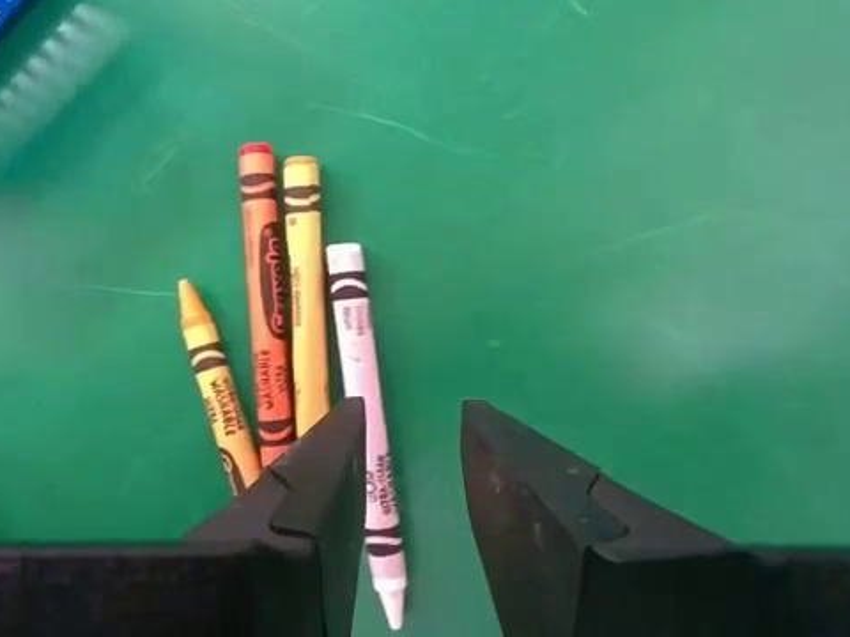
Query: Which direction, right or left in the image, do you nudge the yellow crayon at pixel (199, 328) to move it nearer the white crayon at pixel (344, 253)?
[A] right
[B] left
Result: A
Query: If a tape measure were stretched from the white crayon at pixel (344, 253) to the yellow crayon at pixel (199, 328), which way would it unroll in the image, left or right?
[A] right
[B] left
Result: B
